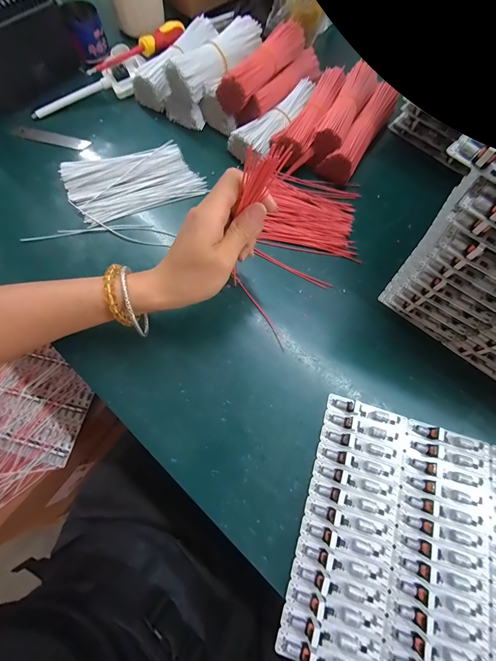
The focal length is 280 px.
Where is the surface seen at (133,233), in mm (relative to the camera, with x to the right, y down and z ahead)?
(-134, -113, 331)

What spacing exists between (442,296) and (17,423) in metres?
0.681

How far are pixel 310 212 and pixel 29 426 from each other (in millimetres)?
597

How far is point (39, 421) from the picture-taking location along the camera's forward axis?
20.51 inches

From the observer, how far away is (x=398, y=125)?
393 millimetres

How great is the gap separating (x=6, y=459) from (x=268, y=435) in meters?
0.527

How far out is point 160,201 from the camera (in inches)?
13.65

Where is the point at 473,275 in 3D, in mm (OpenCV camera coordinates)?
(180, -44, 225)

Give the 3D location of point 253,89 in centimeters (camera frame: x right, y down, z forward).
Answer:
(0.7, -28.5, 33.5)

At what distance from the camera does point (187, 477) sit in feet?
0.792

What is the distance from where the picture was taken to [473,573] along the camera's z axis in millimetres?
223

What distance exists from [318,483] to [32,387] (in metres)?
0.554

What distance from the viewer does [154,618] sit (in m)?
0.276

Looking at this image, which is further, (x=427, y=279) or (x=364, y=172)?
(x=364, y=172)

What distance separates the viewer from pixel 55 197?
0.343 meters

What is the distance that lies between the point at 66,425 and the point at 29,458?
0.080 meters

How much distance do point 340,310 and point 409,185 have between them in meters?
0.212

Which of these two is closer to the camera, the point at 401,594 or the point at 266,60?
the point at 401,594

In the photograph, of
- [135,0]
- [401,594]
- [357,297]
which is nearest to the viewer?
[401,594]

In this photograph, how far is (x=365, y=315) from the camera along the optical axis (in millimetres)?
302

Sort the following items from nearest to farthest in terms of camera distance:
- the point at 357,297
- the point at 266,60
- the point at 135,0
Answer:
the point at 357,297
the point at 266,60
the point at 135,0

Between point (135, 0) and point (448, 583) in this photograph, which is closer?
point (448, 583)

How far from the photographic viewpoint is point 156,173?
34.8cm
